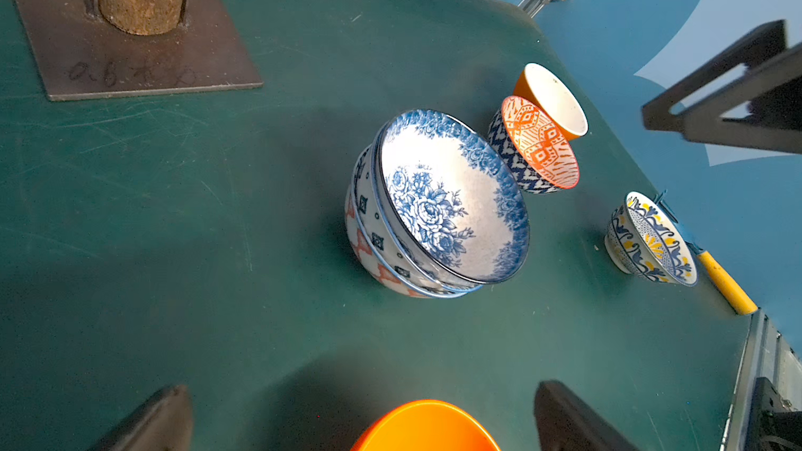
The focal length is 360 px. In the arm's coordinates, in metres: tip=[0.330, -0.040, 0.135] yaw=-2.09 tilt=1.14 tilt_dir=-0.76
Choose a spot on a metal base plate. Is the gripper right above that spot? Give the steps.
Metal base plate: pixel (138, 72)
Where the gripper would land: (253, 417)
Offset right in the image: about -0.112 m
Offset up in the image: about 0.181 m
Image right, in the arm's axes = (cos(yaw), sin(yaw)) = (cos(-2.09), sin(-2.09)) = (-0.496, -0.868)
Image up, in the arm's axes = (-sin(yaw), cos(yaw)) = (0.868, -0.496)
Move = offset right * image right + offset up * image up = -0.112 * (-0.496, -0.868) + 0.181 * (0.868, -0.496) = (0.213, 0.007) m
Goal = tip + move = (0.330, -0.040) + (0.213, 0.007) = (0.543, -0.033) m
Length of the move = sqrt(0.213^2 + 0.007^2) = 0.213 m
Lined up (within 0.02 m)? 0.213 >= 0.02, so no
